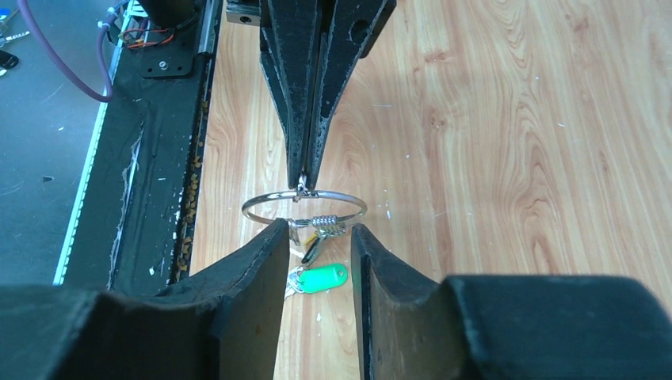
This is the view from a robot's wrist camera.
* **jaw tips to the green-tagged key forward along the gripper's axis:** 0.07 m
